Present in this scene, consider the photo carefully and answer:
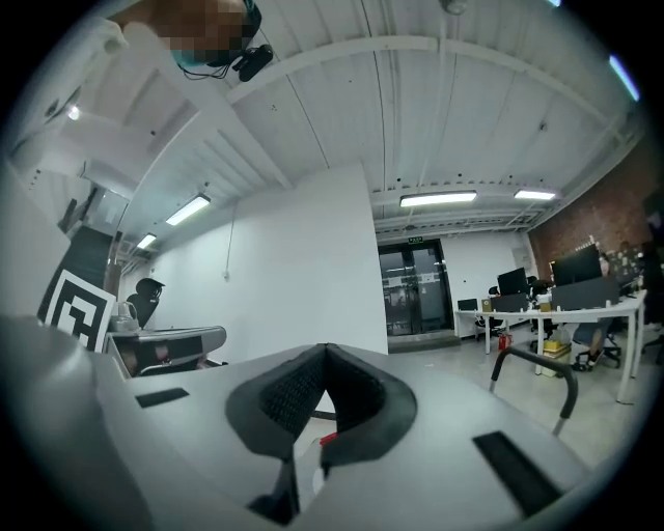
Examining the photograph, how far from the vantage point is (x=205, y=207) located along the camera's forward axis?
7.382ft

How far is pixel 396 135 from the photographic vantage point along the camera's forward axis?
1.361m

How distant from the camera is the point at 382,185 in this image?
2.157 metres

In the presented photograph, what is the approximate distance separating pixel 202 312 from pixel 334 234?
2.099m

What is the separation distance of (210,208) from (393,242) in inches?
157.87

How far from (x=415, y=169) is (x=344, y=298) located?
2.006 metres

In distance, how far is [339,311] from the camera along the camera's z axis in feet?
4.501

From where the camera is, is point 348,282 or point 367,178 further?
point 367,178

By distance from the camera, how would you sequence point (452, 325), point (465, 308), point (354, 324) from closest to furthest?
point (354, 324)
point (465, 308)
point (452, 325)

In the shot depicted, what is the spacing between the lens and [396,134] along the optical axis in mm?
1348

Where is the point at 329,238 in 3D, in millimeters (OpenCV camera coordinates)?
(-2, -305, 1559)

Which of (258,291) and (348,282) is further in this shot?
(258,291)

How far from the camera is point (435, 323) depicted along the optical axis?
10.539ft

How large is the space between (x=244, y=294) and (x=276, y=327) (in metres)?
0.574

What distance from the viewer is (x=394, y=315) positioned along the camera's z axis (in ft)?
11.437

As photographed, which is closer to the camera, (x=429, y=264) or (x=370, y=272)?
(x=370, y=272)

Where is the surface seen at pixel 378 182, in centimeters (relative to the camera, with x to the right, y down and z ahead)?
(71.5, -127.4, 209.0)

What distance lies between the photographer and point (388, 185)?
7.064 feet

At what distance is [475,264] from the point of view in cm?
309.8

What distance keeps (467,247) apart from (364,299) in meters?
3.820

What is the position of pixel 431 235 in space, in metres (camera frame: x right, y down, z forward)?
(2.625, -0.839, 3.611)

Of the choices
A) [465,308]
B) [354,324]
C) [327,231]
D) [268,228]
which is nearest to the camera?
[354,324]

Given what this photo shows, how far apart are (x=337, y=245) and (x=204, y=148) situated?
6.412 feet
